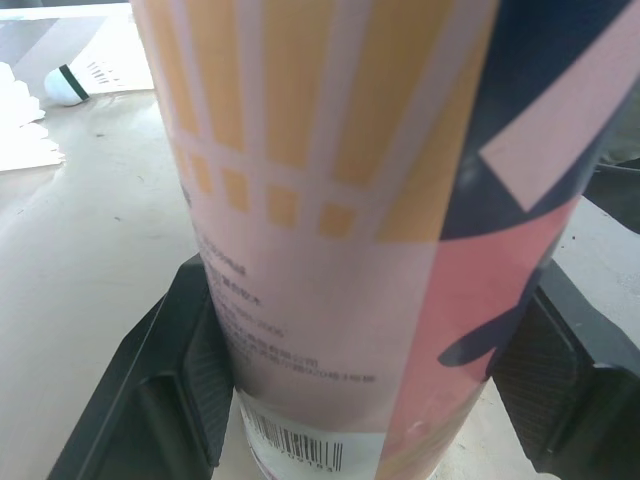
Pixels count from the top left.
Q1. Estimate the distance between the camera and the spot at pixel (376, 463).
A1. ~6.6 cm

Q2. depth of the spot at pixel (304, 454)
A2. ~6.7 cm

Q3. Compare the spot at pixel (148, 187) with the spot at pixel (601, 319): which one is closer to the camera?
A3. The spot at pixel (601, 319)

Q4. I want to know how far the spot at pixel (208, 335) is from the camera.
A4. ~6.3 cm

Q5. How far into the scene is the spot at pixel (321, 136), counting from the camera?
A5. ~4.3 cm

